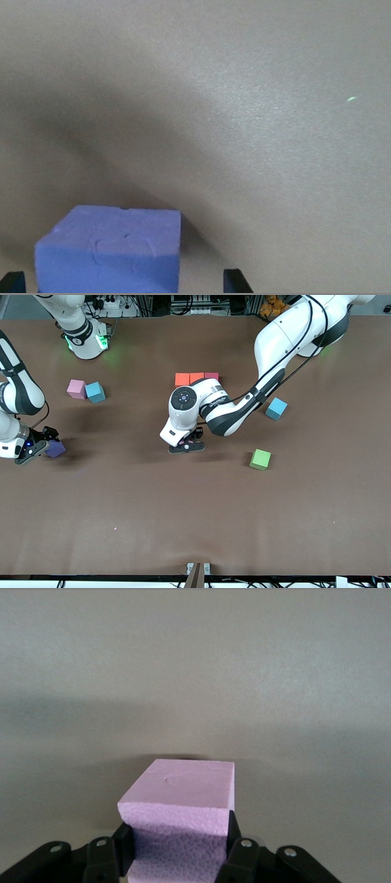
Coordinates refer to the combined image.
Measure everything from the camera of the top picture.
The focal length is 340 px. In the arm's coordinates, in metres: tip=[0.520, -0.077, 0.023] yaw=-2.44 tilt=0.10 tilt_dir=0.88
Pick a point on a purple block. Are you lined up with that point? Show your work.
Purple block: at (110, 281)
Where the gripper would land: (126, 274)
Offset right in the image ~ -0.001 m
Offset up in the image ~ 0.014 m, after correcting for the viewing angle (in raw pixels, the point is below the landing spot)
Image right, in the arm's axes = (cos(yaw), sin(yaw)) = (cos(-2.44), sin(-2.44)) = (-0.764, -0.645)
Image up, in the arm's axes = (-sin(yaw), cos(yaw)) = (0.645, -0.764)
Move = offset right * image right + offset up * image up = -0.001 * (-0.764, -0.645) + 0.014 * (0.645, -0.764) = (0.010, -0.010) m
Goal = tip + move = (0.520, -0.077) + (0.010, -0.010) = (0.530, -0.087) m
Distance to move = sqrt(0.010**2 + (-0.010)**2) = 0.014 m
Lined up (within 0.02 m)? 0.014 < 0.02, so yes
